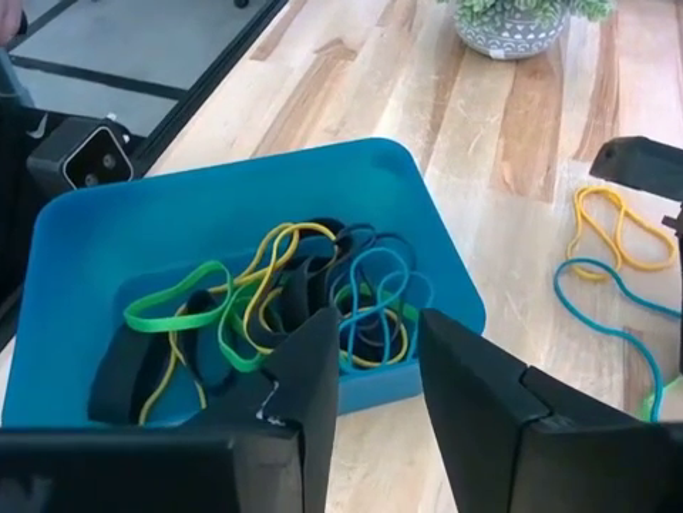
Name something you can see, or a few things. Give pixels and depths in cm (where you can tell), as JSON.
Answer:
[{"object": "bin", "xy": [61, 257], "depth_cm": 22.3}, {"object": "yellow rubber band", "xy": [618, 227]}]

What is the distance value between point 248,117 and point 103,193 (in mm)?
161

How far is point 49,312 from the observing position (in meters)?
0.203

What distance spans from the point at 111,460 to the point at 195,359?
8.52 inches

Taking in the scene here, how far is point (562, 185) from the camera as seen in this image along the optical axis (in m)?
0.317

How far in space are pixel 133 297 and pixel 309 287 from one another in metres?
0.108

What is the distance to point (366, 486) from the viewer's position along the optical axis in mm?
211

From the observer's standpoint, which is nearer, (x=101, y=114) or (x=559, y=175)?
(x=559, y=175)

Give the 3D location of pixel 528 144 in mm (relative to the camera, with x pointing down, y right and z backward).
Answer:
(-83, 138, -342)

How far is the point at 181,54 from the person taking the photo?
1.819 meters

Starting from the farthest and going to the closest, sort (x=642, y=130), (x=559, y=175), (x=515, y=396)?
(x=642, y=130)
(x=559, y=175)
(x=515, y=396)

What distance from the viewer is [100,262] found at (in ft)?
0.832

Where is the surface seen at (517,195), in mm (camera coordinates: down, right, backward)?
(-41, 119, -313)

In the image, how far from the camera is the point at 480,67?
0.399 metres

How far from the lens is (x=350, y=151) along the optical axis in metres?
0.248

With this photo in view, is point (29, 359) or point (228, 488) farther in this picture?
point (29, 359)

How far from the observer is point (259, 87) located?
0.385 metres

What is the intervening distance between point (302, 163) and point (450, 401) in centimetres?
18.2
